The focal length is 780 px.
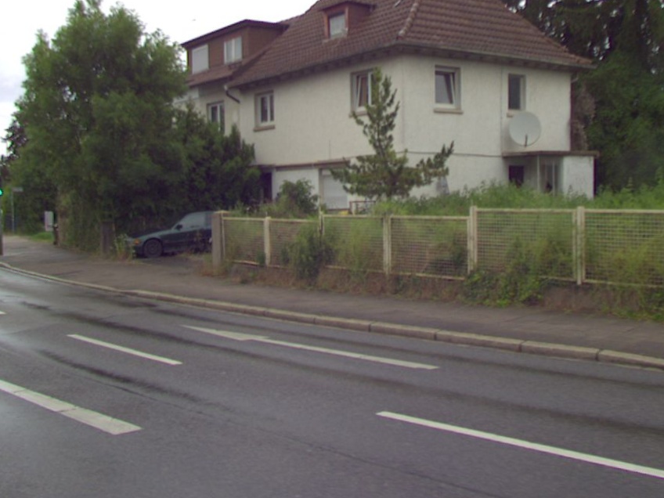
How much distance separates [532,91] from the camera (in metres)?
25.6

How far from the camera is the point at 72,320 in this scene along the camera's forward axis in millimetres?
11423

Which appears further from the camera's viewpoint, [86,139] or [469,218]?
[86,139]

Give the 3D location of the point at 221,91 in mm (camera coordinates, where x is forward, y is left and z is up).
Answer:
(31412, 4474, 6255)

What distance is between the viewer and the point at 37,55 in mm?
25143

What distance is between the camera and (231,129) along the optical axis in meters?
31.0

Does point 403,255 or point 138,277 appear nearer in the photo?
point 403,255

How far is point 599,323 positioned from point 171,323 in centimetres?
573

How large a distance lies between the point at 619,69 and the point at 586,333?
26.8m

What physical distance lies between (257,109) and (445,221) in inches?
622

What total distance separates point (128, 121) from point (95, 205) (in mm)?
4738

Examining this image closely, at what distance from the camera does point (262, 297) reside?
13.7 meters

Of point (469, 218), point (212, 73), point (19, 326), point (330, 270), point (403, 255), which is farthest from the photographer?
point (212, 73)

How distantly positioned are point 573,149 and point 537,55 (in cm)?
317

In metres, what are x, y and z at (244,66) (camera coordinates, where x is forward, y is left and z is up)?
(29.78, 3.38, 6.84)

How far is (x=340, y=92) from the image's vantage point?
24.6 meters

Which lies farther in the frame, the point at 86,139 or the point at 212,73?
the point at 212,73

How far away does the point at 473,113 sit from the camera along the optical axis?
2402 centimetres

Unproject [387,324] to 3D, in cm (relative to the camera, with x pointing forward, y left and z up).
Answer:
(1068, -75, -99)

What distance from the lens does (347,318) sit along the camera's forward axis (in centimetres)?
1139

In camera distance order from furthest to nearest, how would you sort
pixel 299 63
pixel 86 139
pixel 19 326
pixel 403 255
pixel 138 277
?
pixel 86 139 → pixel 299 63 → pixel 138 277 → pixel 403 255 → pixel 19 326

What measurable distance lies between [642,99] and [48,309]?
27.4 m

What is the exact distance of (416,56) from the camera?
2253 cm
